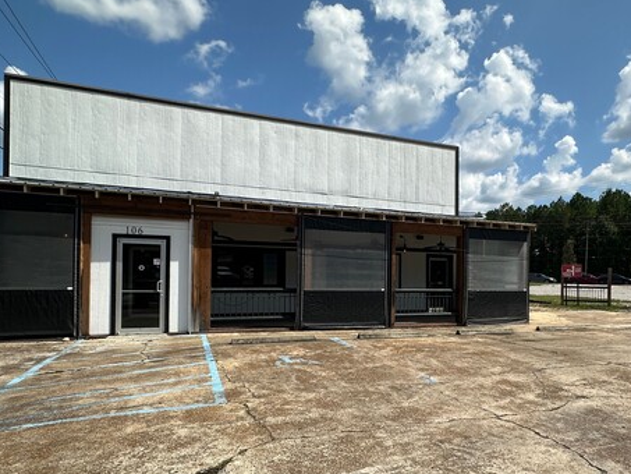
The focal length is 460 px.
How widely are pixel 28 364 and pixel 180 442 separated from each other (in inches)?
205

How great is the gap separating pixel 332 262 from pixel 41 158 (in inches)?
356

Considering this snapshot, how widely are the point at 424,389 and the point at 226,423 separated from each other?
2745 mm

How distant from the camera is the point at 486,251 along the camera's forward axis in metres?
13.8

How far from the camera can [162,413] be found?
206 inches

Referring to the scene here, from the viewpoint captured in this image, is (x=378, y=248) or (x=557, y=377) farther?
(x=378, y=248)

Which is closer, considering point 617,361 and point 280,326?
point 617,361

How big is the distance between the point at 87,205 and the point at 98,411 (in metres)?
7.06

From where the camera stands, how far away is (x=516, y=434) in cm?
419

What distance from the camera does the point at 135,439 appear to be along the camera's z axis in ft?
14.4

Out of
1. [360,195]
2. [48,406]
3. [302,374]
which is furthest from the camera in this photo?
[360,195]

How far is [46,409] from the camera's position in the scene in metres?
5.54

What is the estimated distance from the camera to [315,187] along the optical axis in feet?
54.4

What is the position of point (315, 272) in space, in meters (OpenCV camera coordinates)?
(0.07, 1.00, 12.46)

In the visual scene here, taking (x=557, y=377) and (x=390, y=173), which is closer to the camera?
(x=557, y=377)

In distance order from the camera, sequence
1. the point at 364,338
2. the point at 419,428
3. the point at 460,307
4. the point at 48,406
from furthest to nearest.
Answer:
the point at 460,307 → the point at 364,338 → the point at 48,406 → the point at 419,428

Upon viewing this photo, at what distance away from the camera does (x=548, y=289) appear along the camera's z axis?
4230 centimetres

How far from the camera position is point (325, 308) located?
489 inches

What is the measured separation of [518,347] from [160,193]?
8.99 m

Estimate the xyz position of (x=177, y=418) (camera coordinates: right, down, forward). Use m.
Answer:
(-1.44, 1.96, 5.01)

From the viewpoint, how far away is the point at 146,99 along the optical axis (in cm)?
1563

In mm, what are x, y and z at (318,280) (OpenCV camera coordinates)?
(142, 1229, 12465)

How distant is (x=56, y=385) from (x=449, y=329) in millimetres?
9502
